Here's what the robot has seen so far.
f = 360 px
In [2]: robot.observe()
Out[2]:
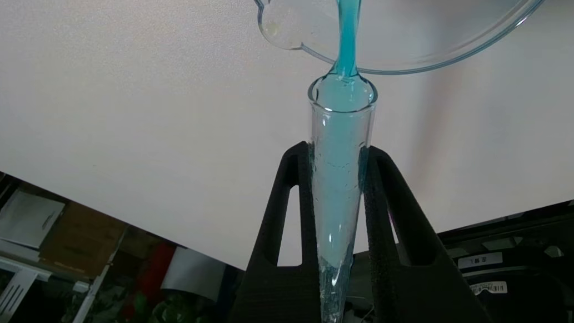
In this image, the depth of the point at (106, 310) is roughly 3283 millimeters.
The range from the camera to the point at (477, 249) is 302 millimeters.
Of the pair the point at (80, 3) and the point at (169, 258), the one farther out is the point at (169, 258).
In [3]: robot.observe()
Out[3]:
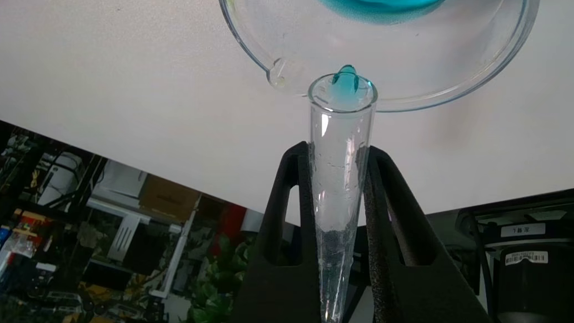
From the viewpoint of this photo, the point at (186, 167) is 414 millimeters away.
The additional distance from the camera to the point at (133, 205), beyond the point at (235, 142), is 2234 millimeters.
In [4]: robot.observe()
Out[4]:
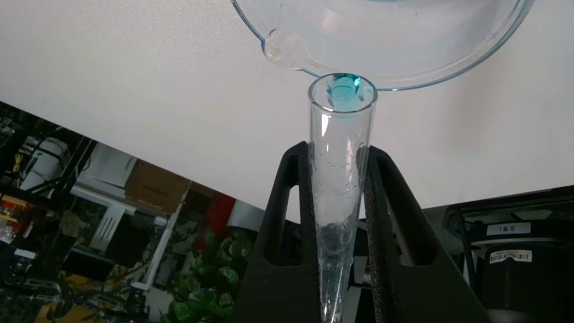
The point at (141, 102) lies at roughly 317 millimeters from the camera.
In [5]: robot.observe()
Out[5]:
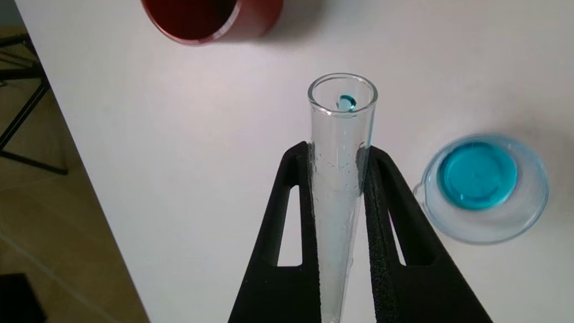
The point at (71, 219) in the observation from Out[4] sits 2514 millimeters from the camera.
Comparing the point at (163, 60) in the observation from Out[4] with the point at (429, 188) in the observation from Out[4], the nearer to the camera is the point at (163, 60) in the observation from Out[4].
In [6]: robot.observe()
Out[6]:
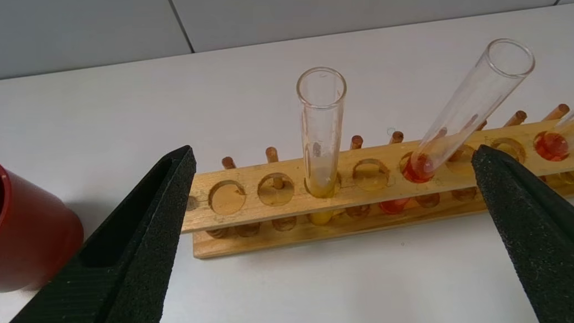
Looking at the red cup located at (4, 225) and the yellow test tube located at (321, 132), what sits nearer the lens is the yellow test tube.
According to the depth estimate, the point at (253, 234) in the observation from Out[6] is 290 millimeters from the camera.
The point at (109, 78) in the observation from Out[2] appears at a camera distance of 224 millimeters.
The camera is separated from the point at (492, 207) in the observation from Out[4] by 304 millimeters.
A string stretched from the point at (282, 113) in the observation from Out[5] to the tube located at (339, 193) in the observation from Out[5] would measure 231 millimeters.
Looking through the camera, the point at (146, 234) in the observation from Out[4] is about 2767 millimeters away.
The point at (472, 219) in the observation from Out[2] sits 263 millimeters from the camera.
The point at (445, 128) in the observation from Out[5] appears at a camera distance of 298 millimeters.
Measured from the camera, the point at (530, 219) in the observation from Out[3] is 297 millimeters away.
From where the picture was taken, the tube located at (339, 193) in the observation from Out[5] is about 119 millimeters away.
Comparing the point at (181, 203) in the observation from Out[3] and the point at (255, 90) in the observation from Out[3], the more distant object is the point at (181, 203) in the observation from Out[3].
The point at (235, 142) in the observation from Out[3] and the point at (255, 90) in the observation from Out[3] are 92 millimeters apart.
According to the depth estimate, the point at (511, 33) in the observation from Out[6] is 375 millimeters from the camera.
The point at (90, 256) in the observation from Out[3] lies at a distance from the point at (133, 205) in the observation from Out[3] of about 450 millimeters.
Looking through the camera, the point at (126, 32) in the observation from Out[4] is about 230 millimeters away.
